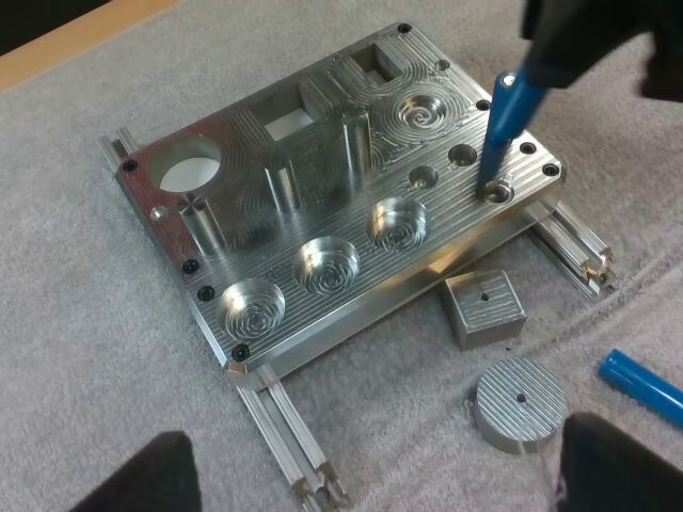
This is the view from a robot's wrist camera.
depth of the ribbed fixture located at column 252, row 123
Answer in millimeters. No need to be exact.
451
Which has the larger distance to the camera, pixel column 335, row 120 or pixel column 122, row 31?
pixel column 122, row 31
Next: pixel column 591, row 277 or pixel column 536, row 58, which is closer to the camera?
pixel column 536, row 58
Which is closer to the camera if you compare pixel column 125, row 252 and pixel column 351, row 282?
pixel column 351, row 282
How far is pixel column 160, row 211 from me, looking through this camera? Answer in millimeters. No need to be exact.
419
